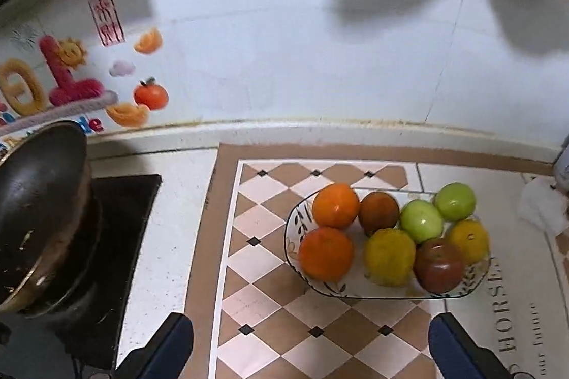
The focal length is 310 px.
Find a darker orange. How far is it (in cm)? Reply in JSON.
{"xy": [326, 255], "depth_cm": 34.2}
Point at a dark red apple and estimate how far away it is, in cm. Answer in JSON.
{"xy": [439, 264], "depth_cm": 32.7}
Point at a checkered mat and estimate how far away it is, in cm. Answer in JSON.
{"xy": [287, 370], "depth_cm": 32.8}
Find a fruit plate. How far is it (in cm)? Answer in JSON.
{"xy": [470, 289], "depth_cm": 34.7}
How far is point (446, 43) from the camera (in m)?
0.342
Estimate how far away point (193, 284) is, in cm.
38.1
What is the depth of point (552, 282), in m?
0.374
